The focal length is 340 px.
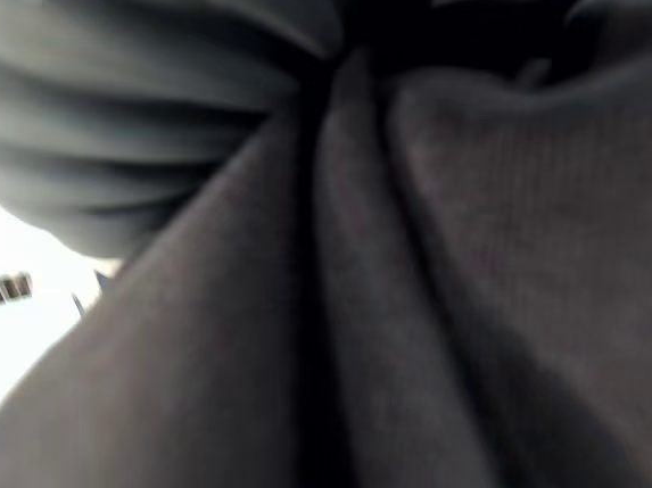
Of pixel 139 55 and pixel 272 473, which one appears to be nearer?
pixel 272 473

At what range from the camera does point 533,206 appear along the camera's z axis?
4.8 centimetres

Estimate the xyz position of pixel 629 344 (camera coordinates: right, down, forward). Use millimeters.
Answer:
(40, 13, 44)

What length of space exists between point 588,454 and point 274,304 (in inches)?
1.66

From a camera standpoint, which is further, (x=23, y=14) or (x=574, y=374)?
(x=23, y=14)

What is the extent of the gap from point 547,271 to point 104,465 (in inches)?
2.17

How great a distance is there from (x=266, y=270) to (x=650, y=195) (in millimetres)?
53

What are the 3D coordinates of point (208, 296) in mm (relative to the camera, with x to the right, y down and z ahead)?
(-14, 6, 42)

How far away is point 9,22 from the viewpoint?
0.065 metres

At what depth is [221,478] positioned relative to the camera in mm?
33

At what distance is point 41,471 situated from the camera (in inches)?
1.27

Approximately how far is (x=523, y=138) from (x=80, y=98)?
7.5 cm

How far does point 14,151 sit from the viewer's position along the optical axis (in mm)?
83

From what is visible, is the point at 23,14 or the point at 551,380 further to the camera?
the point at 23,14

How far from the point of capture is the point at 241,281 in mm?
44

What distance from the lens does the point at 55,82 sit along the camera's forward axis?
2.48 inches

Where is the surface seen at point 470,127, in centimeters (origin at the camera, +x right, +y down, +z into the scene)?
(2.2, -1.7, 5.2)

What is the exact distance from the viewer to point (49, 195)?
82 millimetres

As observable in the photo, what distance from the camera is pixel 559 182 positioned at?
1.89 inches

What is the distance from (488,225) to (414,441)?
0.029 meters

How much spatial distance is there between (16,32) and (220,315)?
7.4 cm
